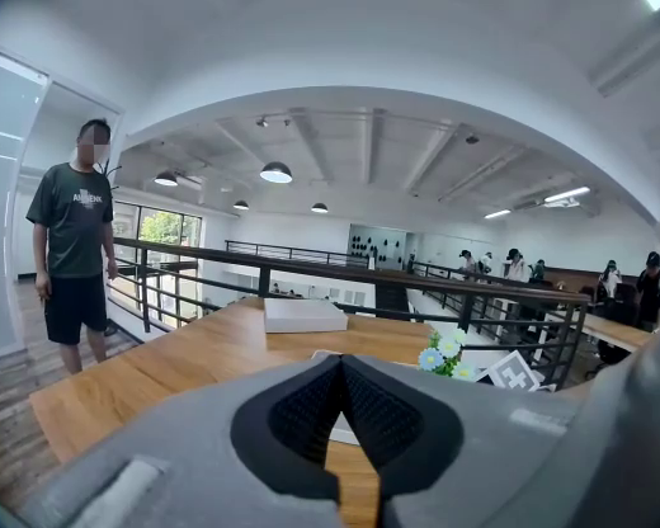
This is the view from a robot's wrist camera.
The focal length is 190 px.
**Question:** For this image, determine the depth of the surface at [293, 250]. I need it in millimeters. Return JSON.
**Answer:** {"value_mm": 7924}

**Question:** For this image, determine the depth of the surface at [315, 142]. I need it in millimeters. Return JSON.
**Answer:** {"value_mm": 4540}

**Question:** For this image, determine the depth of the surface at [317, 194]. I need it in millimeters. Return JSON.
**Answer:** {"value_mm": 7343}

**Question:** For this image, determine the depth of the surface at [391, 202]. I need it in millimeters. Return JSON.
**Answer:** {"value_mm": 7042}

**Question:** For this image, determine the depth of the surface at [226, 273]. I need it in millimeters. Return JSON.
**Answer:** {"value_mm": 7622}

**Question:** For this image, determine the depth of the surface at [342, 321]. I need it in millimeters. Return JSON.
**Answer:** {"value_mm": 780}

